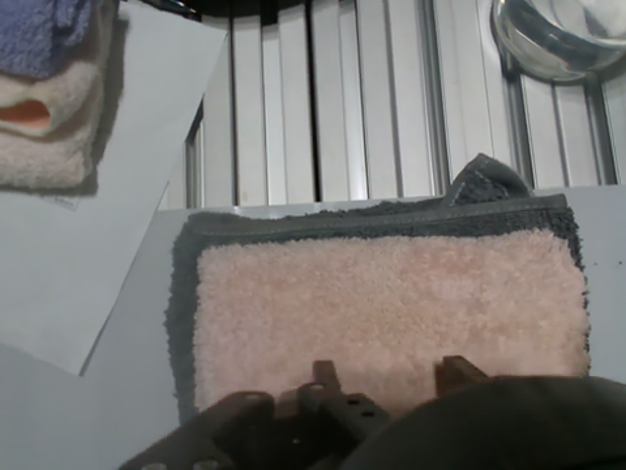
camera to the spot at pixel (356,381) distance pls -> 23.0 centimetres
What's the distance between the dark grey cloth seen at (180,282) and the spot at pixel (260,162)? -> 10.4 centimetres
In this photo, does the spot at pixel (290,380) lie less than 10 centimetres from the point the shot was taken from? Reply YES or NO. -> NO
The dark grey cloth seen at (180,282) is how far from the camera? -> 25.5 centimetres
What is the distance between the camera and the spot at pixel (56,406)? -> 30.0 centimetres
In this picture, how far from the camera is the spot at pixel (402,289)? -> 23.9 centimetres
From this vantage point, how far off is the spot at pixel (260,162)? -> 33.4 centimetres
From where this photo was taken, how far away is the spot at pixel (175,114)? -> 33.7 centimetres
